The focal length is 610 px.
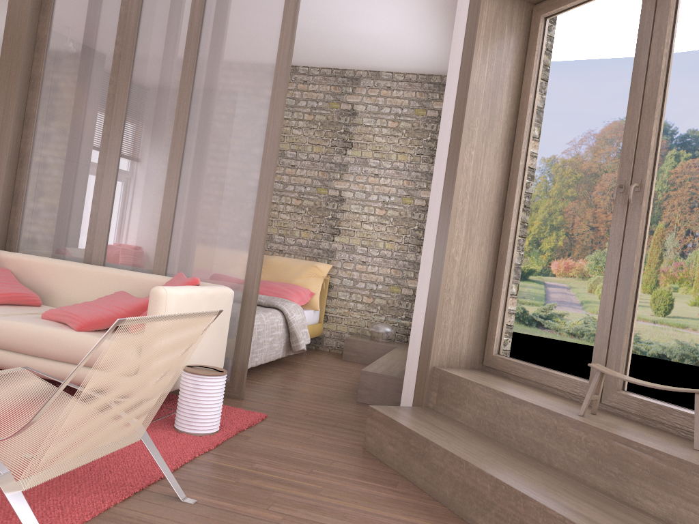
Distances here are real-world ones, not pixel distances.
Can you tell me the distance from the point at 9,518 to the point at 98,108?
10.9ft

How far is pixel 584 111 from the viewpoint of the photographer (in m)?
3.27

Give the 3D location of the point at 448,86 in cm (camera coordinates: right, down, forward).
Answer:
(62, -110, 381)

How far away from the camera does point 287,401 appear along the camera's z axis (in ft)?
13.8

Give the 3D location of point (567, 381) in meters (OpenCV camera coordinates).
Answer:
(1.12, 0.61, 3.11)

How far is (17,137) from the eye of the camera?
4.64 metres

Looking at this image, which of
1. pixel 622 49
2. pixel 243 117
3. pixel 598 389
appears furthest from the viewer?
pixel 243 117

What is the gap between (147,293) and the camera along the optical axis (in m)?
4.01

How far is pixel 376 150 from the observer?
22.5 ft

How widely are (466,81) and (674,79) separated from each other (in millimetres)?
1149

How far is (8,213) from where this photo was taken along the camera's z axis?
4.66 meters

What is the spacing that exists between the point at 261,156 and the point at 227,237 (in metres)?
0.60

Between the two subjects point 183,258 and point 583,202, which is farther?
point 183,258

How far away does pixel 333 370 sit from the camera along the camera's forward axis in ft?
18.8

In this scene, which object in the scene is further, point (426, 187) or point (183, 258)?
point (426, 187)

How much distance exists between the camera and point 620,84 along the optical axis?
10.1 feet

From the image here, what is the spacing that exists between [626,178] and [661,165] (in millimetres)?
178

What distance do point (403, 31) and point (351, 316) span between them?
3.06m

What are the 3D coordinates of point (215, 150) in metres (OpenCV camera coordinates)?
(-0.93, -0.78, 4.22)

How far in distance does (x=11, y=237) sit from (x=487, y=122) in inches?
143

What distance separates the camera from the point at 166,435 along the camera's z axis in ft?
10.1

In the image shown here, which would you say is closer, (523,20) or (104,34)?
(523,20)

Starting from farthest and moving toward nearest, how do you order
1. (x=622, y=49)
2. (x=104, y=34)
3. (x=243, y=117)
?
(x=104, y=34)
(x=243, y=117)
(x=622, y=49)
